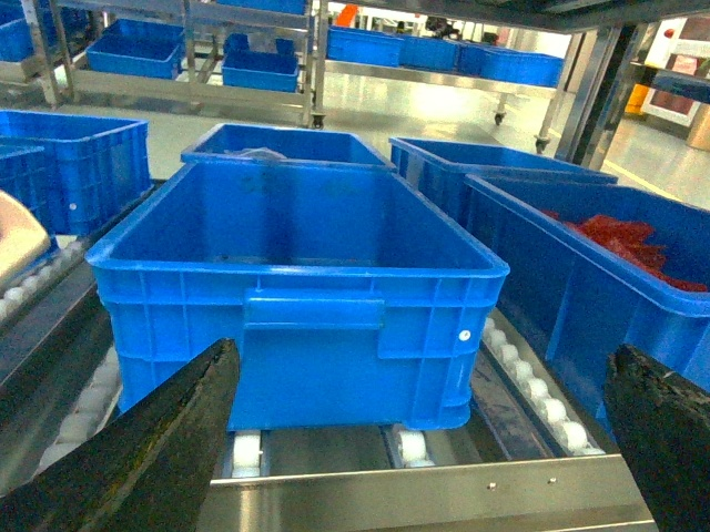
Q1. From the camera's point of view, is the point at (x=457, y=406) more than 23 cm away? Answer yes or no.
A1. yes

Q2. closer one? the blue crate located at (x=294, y=294) / the point at (x=222, y=215)
A2. the blue crate located at (x=294, y=294)

Q3. Please report how much more distance separates the camera from the point at (x=511, y=511) than from the point at (x=223, y=300).
A3. 6.5 cm

Q4. how far away is the point at (x=114, y=471) from the camera in this shot
A4. 6.4 cm

Q5. How far is the point at (x=256, y=401) from where the picture was taken?
A5. 37.1 cm

